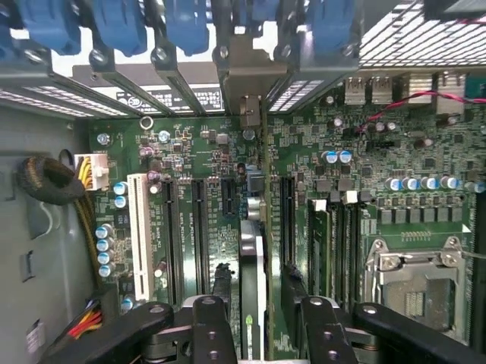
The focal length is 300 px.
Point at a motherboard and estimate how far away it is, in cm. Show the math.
Pixel: (368, 208)
Endpoints: (98, 244), (474, 215)
Apparent size = √((474 - 98)² + (244 - 215)²) = 377 px
Real size ≈ 27.0 cm
Distance = focal length × real size / apparent size = 300 × 27.0 / 377 = 21.5 cm
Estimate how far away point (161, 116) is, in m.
0.204
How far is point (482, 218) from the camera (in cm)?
21.6
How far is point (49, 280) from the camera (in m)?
0.170
